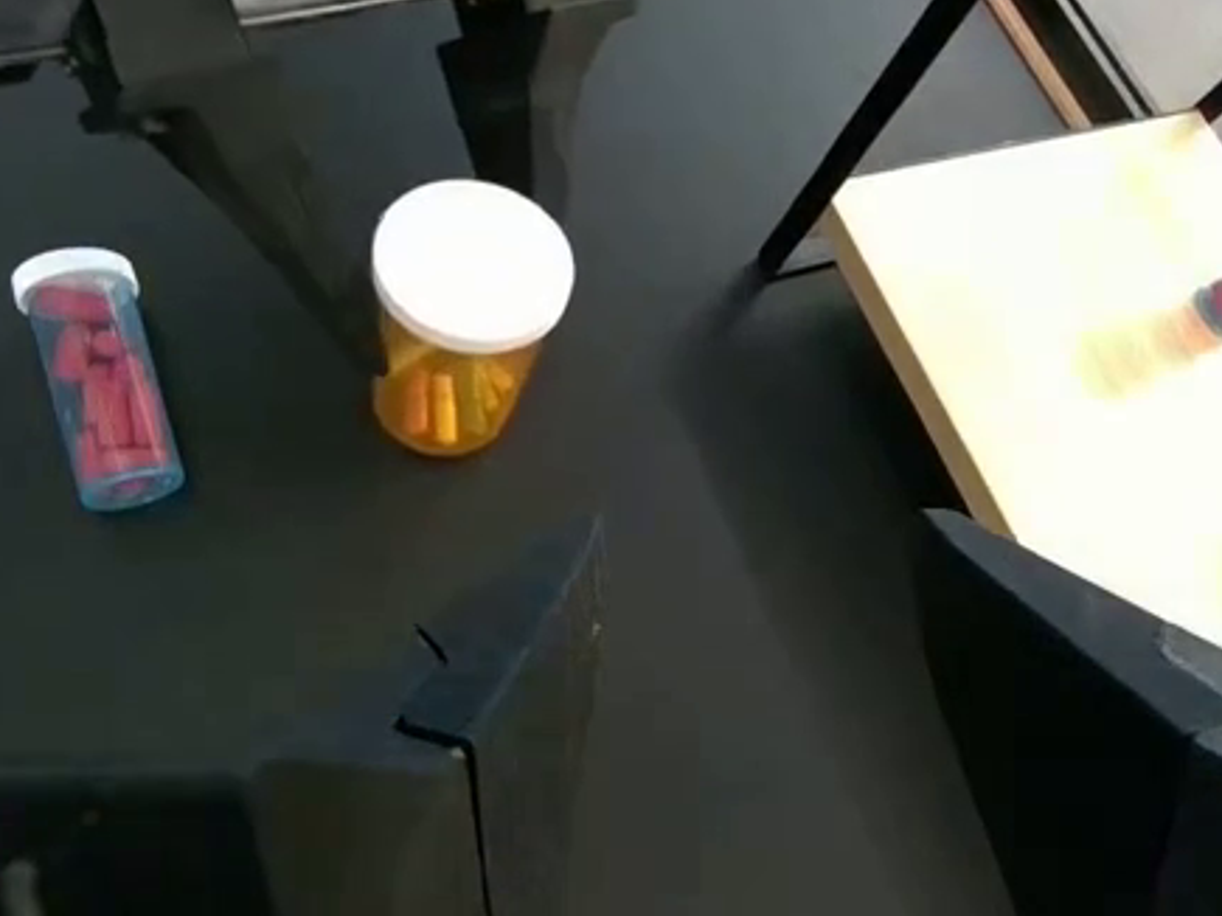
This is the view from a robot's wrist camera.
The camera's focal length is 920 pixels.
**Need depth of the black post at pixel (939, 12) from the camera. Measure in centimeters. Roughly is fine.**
Depth: 22 centimeters.

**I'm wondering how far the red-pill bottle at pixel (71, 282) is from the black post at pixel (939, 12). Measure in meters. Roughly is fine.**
Best guess: 0.22 meters.

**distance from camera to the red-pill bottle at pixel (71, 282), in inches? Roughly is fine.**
9 inches, roughly.

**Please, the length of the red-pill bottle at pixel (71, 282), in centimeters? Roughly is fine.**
It measures roughly 7 centimeters.

